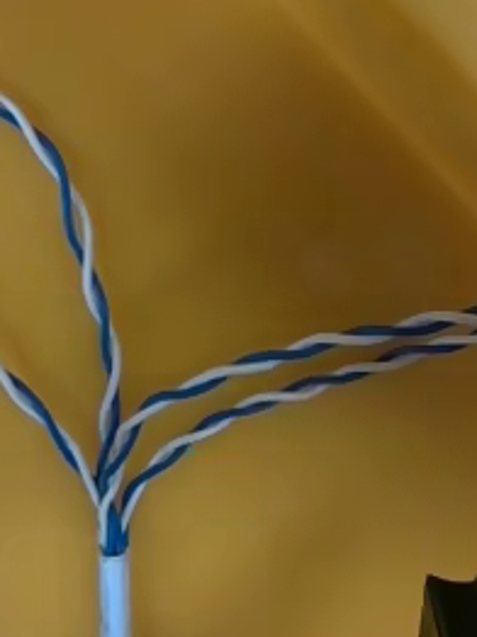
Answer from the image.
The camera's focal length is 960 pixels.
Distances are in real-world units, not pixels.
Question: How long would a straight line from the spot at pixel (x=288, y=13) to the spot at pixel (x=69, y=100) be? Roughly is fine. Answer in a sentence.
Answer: The vector from the spot at pixel (x=288, y=13) to the spot at pixel (x=69, y=100) has a length of 1 inch.

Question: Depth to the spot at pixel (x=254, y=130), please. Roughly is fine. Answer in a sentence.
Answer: The photo places the spot at pixel (x=254, y=130) at a depth of 5 inches.

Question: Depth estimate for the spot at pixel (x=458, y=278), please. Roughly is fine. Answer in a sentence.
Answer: Along the camera's viewing axis, the spot at pixel (x=458, y=278) is 5 inches out.

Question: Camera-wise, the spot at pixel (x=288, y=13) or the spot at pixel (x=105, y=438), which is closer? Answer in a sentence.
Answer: Between the spot at pixel (x=288, y=13) and the spot at pixel (x=105, y=438), the lens is nearest to the spot at pixel (x=288, y=13).

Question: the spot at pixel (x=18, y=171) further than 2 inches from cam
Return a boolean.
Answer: True

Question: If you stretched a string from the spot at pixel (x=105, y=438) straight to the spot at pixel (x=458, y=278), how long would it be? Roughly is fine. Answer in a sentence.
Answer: The distance of the spot at pixel (x=105, y=438) from the spot at pixel (x=458, y=278) is about 2 inches.

